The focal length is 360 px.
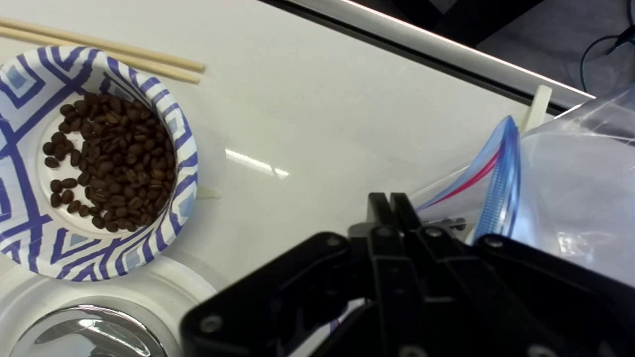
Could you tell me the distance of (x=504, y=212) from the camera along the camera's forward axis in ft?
0.604

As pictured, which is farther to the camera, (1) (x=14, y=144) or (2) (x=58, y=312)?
(2) (x=58, y=312)

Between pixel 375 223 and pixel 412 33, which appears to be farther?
pixel 412 33

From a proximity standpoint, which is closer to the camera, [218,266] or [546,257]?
[546,257]

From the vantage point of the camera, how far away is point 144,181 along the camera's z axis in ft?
0.839

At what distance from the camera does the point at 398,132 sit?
0.879ft

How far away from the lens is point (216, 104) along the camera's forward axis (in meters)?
0.267

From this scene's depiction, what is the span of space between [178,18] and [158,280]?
0.629 ft

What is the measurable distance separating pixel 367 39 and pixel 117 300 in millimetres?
272

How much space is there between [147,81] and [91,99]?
6.1cm

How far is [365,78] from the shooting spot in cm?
26.5

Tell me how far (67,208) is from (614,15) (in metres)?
1.348

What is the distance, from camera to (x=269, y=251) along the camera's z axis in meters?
0.278

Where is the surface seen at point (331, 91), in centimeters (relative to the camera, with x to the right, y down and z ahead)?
(0.8, -6.5, 26.6)

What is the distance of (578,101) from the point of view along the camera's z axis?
0.947 ft

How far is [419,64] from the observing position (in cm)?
26.4

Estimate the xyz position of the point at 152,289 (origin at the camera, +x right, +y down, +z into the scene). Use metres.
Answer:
(-0.126, 0.082, 0.274)

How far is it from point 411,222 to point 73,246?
0.781ft

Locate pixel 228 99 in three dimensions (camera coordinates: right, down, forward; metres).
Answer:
(-0.067, -0.059, 0.267)

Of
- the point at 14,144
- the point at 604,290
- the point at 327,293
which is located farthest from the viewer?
the point at 14,144

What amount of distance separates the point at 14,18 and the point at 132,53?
90 mm

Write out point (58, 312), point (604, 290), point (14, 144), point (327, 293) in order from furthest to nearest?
1. point (58, 312)
2. point (14, 144)
3. point (327, 293)
4. point (604, 290)

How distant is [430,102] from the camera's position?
0.266 m
